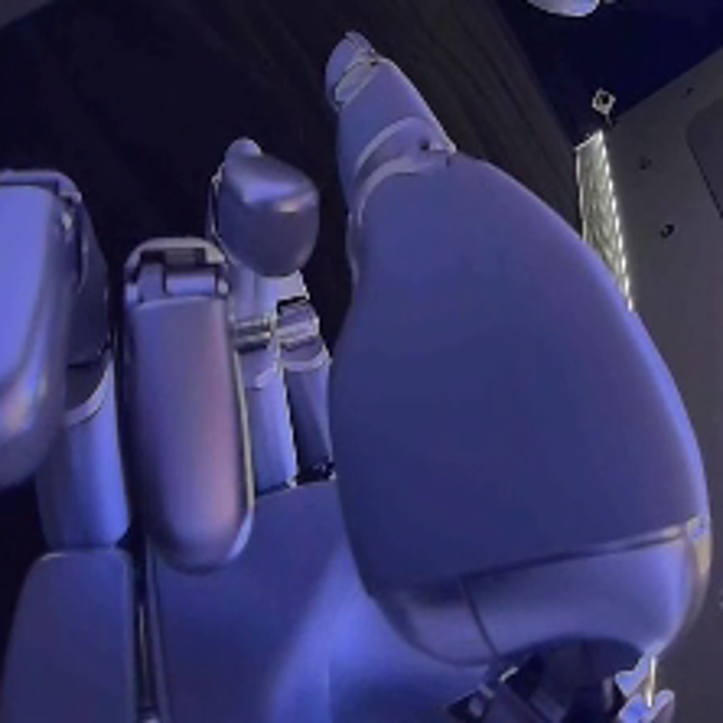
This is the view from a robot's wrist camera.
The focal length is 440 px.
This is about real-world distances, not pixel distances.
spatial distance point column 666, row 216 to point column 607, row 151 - 2.4 ft.
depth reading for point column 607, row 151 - 7.7 ft.
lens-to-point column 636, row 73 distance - 7.2 ft.
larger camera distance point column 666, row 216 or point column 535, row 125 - Point column 535, row 125.
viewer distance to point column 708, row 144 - 5.7 ft.
